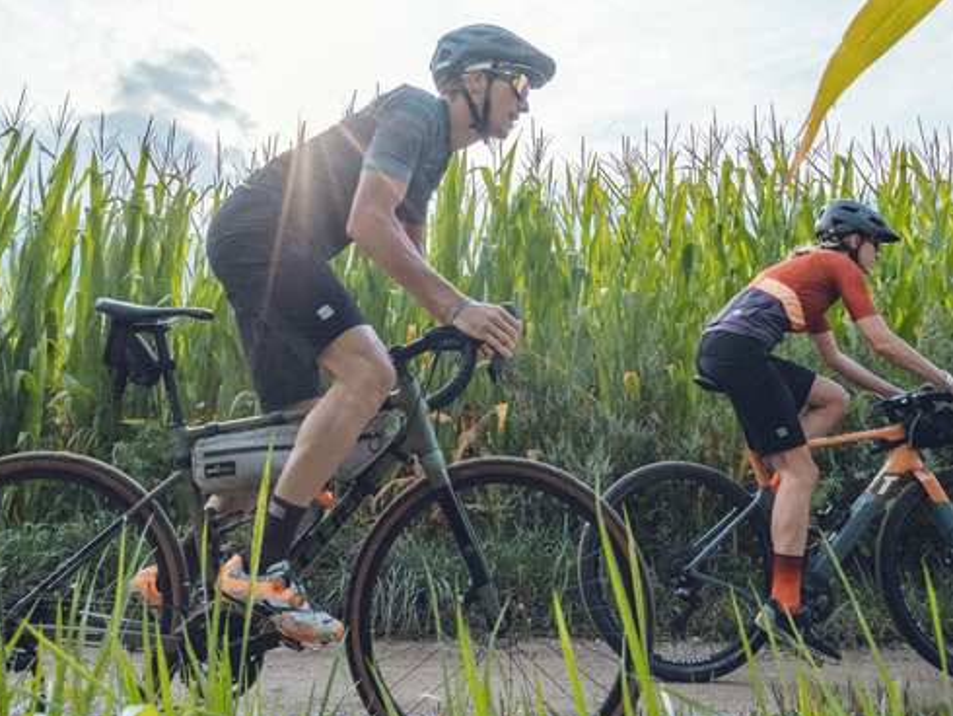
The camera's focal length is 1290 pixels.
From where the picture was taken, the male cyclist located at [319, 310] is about 3.2 m away.
